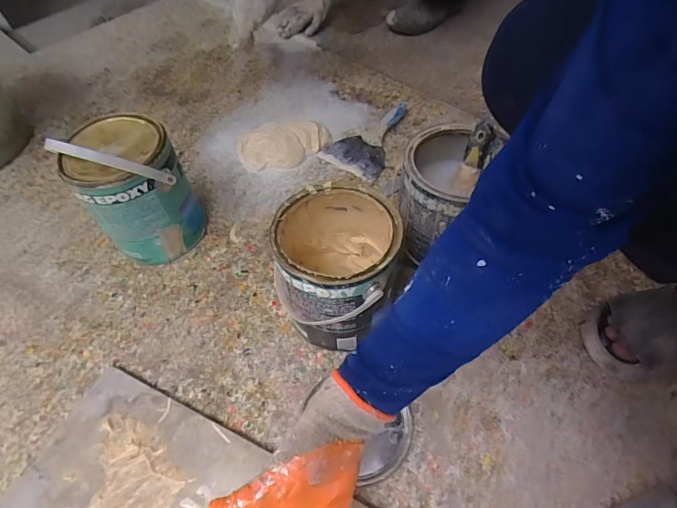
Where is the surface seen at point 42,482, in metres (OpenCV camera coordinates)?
(-0.377, 0.290, 0.507)

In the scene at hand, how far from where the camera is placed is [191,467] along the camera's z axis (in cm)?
50.7

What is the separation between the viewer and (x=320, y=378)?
57.6 centimetres

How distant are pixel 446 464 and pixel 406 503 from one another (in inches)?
2.72

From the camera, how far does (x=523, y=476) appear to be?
1.633ft

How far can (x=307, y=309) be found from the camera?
519 mm

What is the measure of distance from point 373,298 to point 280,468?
0.705ft

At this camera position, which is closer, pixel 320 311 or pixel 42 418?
pixel 320 311

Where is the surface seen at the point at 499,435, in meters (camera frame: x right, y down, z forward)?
(0.212, 0.240, 0.525)

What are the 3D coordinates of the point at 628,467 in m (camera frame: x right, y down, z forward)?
(0.361, 0.265, 0.494)

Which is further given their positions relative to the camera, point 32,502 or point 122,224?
point 122,224

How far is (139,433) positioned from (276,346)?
0.214 metres

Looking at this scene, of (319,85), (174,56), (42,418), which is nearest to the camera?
(42,418)

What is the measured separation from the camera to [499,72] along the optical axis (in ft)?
1.408

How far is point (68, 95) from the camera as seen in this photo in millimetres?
1125

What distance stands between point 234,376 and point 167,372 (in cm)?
10.3

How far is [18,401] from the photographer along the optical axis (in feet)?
1.924

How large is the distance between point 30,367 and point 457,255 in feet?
2.182

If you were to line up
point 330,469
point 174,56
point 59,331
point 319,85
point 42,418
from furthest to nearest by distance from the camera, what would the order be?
point 174,56, point 319,85, point 59,331, point 42,418, point 330,469

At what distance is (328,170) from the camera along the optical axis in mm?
839

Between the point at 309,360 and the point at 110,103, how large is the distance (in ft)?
2.894

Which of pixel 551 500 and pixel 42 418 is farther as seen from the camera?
pixel 42 418

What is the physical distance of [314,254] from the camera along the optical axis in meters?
0.633
